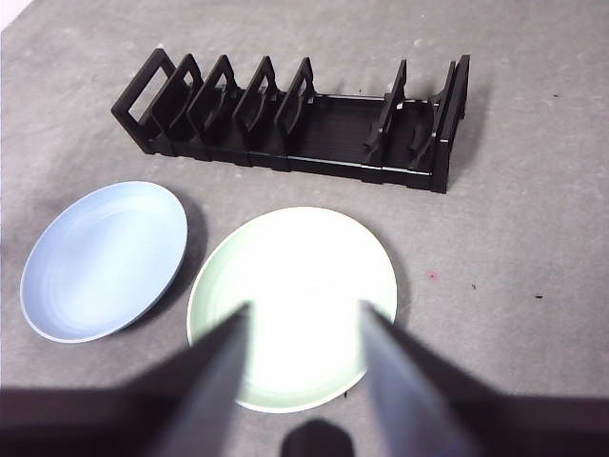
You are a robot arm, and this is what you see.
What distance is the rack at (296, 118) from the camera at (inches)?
20.4 in
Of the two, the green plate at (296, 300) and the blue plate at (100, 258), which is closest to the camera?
the green plate
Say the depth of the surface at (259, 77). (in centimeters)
51.0 cm
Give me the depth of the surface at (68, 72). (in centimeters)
74.2 cm
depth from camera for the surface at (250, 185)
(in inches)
20.4 in
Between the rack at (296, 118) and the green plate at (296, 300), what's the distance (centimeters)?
22.4 cm
